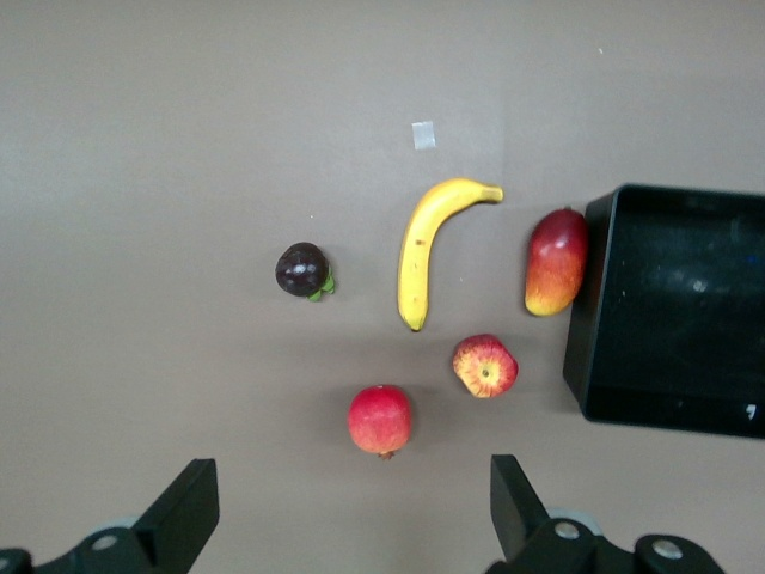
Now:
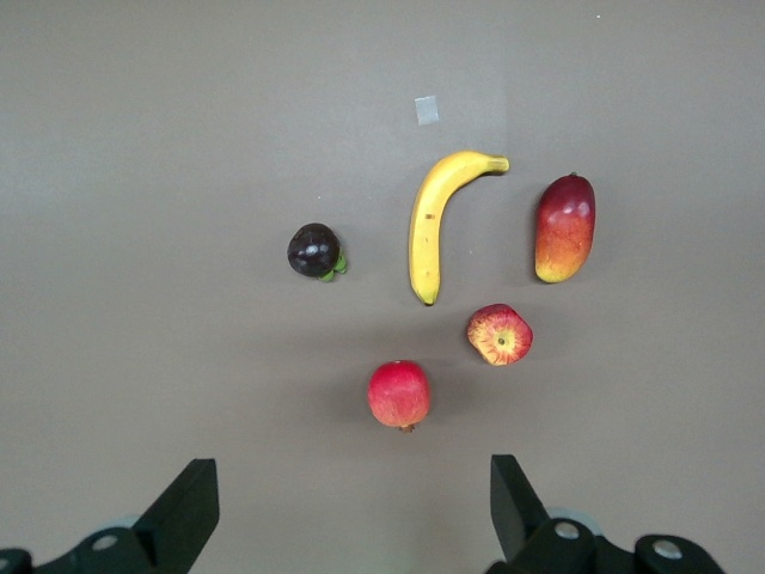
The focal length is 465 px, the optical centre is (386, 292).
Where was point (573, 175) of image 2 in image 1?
[567, 209]
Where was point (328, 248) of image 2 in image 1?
[315, 268]
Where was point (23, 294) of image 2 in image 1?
[13, 295]
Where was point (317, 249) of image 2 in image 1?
[304, 269]
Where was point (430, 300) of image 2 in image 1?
[417, 326]
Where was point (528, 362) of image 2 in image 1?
[512, 395]
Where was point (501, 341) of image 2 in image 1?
[485, 373]
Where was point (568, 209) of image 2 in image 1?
[560, 244]
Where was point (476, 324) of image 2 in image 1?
[461, 354]
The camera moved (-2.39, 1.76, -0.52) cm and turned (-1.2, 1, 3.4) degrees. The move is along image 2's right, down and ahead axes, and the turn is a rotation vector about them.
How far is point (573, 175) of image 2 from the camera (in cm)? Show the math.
In image 1: (567, 209)
Lens distortion: small
With the camera's turn undone = (567, 209) rotated by (1.2, -1, -3.4) degrees = (553, 189)
Parallax in x = 553 - 573 = -20 px
Pixels from centre = 553 - 386 = 167 px
Depth = (focal length * move right - pixels from centre * move ahead) / parallax = (465 * (-2.39) - 167 * (-0.52)) / (-20) = (-1111.35 - (-86.84)) / (-20) = -1024.51 / (-20) = 51.2 cm
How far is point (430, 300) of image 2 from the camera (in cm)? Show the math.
In image 1: (417, 326)
Lens distortion: small
With the camera's turn undone = (417, 326) rotated by (1.2, -1, -3.4) degrees = (410, 315)
Parallax in x = 410 - 430 = -20 px
Pixels from centre = 410 - 386 = 24 px
Depth = (focal length * move right - pixels from centre * move ahead) / parallax = (465 * (-2.39) - 24 * (-0.52)) / (-20) = (-1111.35 - (-12.48)) / (-20) = -1098.87 / (-20) = 54.9 cm
